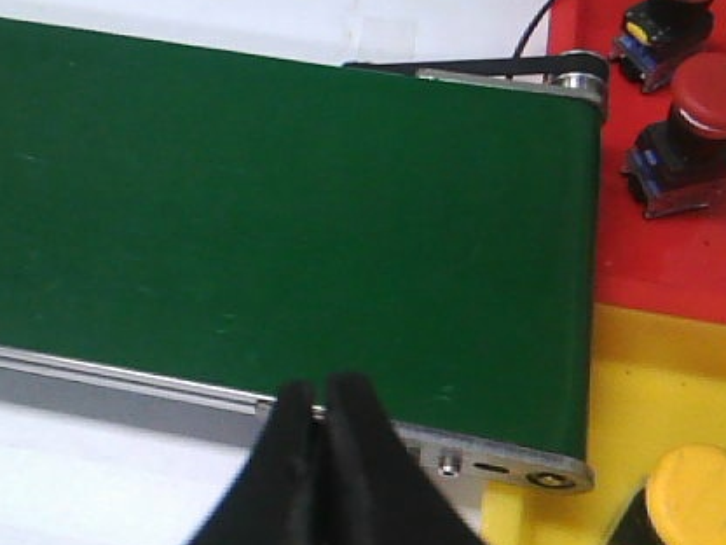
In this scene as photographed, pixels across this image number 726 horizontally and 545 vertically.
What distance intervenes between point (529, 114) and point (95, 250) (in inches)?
7.12

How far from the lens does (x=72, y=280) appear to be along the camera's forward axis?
12.36 inches

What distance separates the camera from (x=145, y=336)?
1.000ft

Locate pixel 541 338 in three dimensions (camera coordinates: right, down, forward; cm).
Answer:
(6.2, 2.3, 30.8)

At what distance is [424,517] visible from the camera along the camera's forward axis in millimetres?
80

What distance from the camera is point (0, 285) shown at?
0.312 m

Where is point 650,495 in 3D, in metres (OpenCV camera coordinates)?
(0.088, 0.068, 0.279)

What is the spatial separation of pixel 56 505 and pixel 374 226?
16.9 cm

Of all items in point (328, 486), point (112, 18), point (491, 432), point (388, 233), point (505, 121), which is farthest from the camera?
point (112, 18)

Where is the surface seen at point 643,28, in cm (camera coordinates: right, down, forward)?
(13.5, -11.7, 41.7)

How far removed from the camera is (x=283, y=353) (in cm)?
30.4

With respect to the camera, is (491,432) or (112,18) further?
(112,18)

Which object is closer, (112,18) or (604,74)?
(604,74)

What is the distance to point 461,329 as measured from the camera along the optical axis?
1.014 ft

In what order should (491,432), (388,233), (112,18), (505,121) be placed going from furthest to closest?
(112,18) → (505,121) → (388,233) → (491,432)

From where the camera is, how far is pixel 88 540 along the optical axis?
0.340 m

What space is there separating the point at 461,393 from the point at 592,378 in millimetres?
98

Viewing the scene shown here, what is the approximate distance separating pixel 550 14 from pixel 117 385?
0.280m

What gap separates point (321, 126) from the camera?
348 mm

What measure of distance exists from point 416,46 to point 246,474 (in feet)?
1.303

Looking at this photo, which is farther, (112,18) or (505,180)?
(112,18)

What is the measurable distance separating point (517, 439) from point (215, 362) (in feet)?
0.345

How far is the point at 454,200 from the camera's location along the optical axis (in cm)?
33.3
